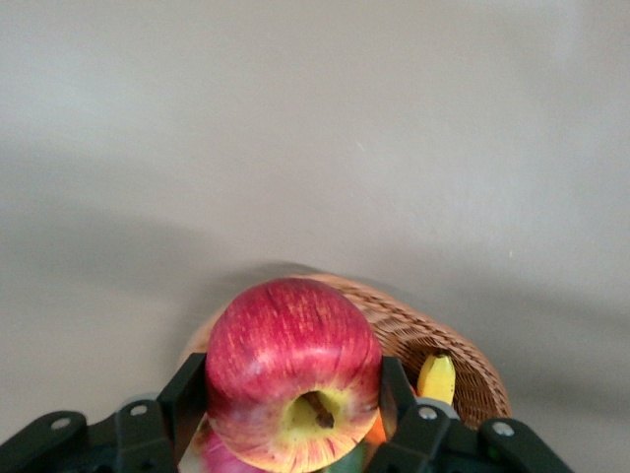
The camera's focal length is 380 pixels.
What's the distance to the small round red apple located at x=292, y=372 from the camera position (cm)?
12.4 cm
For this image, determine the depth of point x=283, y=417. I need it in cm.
13.0 cm
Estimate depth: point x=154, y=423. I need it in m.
0.105 m
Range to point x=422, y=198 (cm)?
41.0 cm
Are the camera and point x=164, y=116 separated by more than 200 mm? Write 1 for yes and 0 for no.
1
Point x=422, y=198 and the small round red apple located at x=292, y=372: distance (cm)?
32.3 cm
